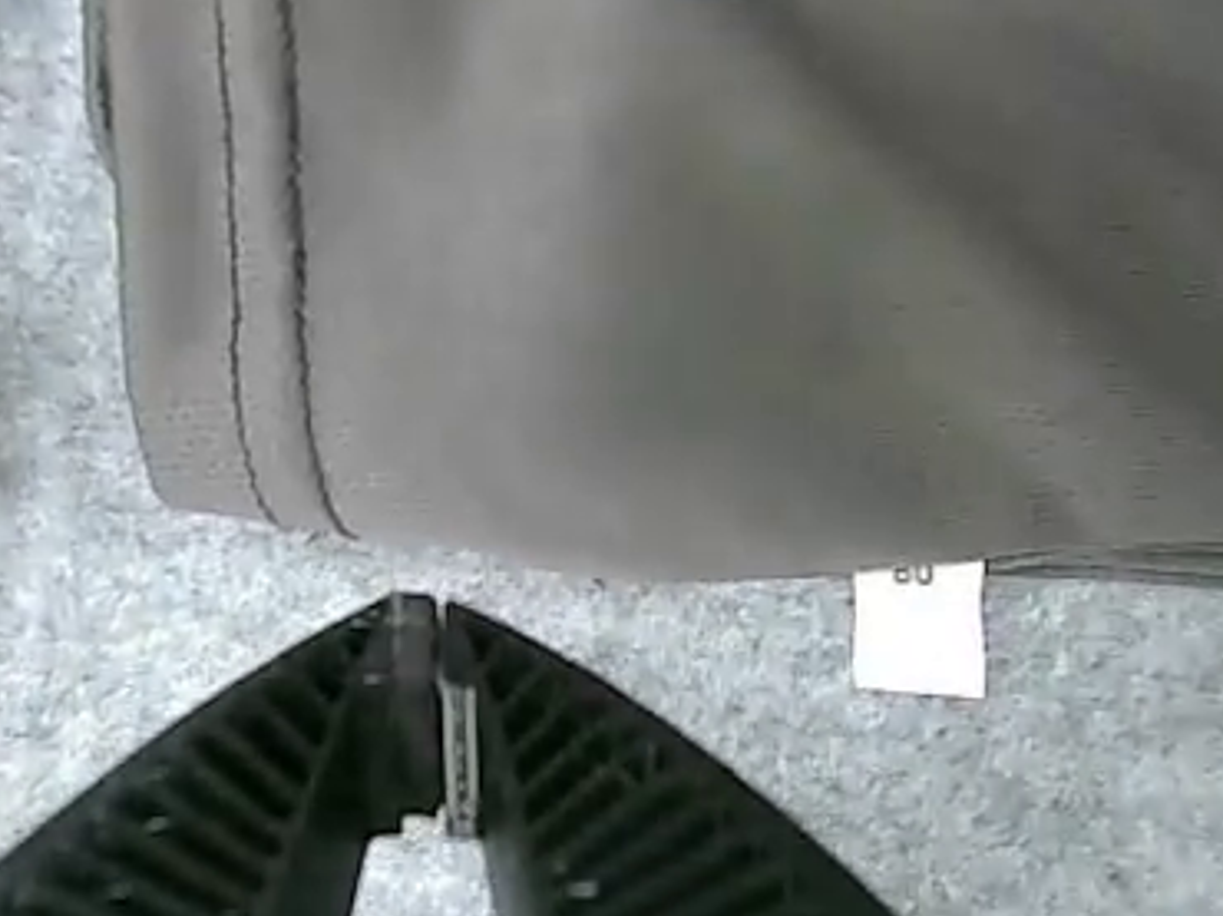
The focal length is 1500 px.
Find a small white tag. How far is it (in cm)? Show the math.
Pixel: (923, 610)
Opposite edges: (857, 629), (983, 629)
Size in the image = 983 - 857 = 126 px
True size: about 1.5 cm
Distance = focal length * true size / size in the image = 1500 * 1.5 / 126 = 17.9 cm
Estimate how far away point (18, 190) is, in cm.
16.8
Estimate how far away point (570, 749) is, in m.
0.111
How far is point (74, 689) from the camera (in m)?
0.187
